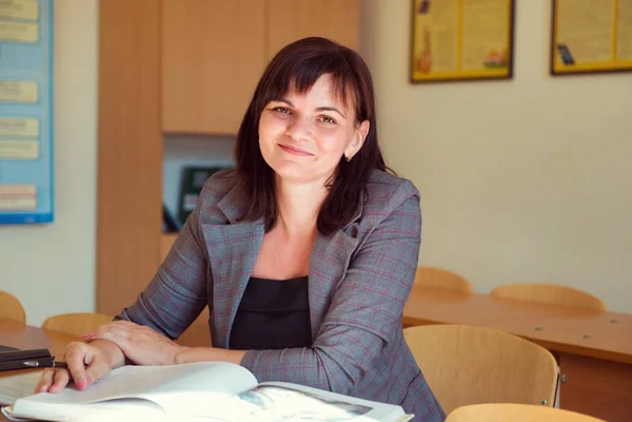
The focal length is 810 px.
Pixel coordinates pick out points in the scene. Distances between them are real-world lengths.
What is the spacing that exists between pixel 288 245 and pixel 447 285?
197 centimetres

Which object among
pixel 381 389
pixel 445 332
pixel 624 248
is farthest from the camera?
pixel 624 248

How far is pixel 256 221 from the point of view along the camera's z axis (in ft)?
6.05

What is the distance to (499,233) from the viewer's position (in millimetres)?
4090

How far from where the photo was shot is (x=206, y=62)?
4.00 m

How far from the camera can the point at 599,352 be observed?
2418 mm

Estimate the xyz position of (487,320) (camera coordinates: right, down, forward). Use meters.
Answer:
(0.60, 0.38, 2.85)

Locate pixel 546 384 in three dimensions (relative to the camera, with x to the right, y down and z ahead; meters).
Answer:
(0.50, 0.38, 1.77)

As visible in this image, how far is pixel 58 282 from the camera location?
12.7 ft

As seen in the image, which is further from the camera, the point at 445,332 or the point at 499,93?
the point at 499,93

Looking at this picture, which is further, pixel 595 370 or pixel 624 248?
pixel 624 248

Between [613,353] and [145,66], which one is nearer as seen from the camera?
[613,353]

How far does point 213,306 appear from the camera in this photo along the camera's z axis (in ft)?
5.95

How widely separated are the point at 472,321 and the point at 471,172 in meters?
1.49

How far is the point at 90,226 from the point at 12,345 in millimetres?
1984

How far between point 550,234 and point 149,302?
2538 millimetres

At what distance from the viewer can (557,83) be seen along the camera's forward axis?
12.6ft

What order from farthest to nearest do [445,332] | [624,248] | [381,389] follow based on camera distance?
[624,248], [445,332], [381,389]

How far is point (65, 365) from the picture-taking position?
141cm

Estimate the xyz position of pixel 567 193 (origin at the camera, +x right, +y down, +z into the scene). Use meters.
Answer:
(1.19, -0.08, 3.83)

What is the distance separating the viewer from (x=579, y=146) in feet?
12.4

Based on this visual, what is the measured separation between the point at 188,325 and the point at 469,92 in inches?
106

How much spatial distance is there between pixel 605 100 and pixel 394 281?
8.06 ft
